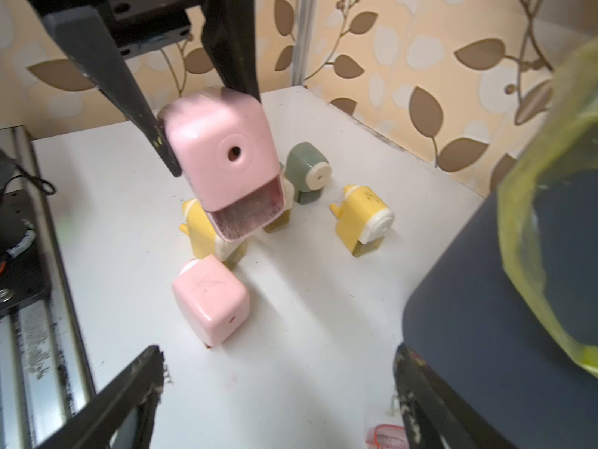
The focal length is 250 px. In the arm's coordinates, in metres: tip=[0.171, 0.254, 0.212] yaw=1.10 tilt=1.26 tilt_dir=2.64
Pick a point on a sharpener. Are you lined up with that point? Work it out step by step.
Sharpener: pixel (225, 148)
Where the gripper would land if lowered straight down: (258, 441)
Error right in the picture ≈ -0.033 m
Error up in the picture ≈ 0.087 m
Picture right, in the arm's axes = (cos(yaw), sin(yaw)) = (cos(1.10), sin(1.10)) = (0.454, 0.891)
Picture up, in the arm's axes = (-sin(yaw), cos(yaw)) = (-0.891, 0.454)
Move = error right × picture right + error up × picture up = -0.033 × (0.454, 0.891) + 0.087 × (-0.891, 0.454) = (-0.092, 0.010) m
New position = tip + move = (0.171, 0.254) + (-0.092, 0.010) = (0.079, 0.264) m
Length of the move = √((-0.092)² + 0.010²) = 0.093 m
Lined up (within 0.02 m)? 0.093 ≥ 0.02, so no
